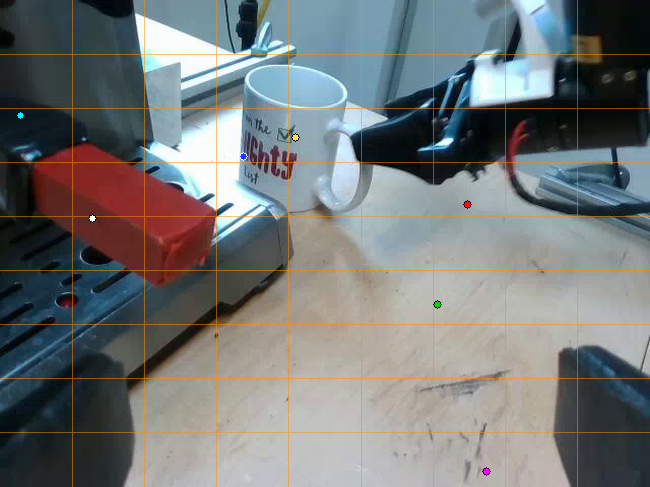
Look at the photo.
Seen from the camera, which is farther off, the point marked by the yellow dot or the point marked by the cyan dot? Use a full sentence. Between the point marked by the cyan dot and the point marked by the yellow dot, the one that lies farther from the camera is the point marked by the yellow dot.
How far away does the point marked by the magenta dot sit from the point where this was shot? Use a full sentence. From the viewpoint of this photo, the point marked by the magenta dot is 0.342 m away.
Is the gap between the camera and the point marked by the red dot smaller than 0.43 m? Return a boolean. false
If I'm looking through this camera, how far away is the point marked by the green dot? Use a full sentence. The depth at the point marked by the green dot is 0.447 m.
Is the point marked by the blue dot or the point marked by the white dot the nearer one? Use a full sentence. Of the point marked by the blue dot and the point marked by the white dot, the camera is closer to the point marked by the white dot.
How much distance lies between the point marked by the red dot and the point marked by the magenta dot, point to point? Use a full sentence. The real-world distance between the point marked by the red dot and the point marked by the magenta dot is approximately 0.285 m.
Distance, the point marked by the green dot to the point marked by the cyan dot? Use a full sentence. Taking depth into account, the point marked by the green dot and the point marked by the cyan dot are 0.329 m apart.
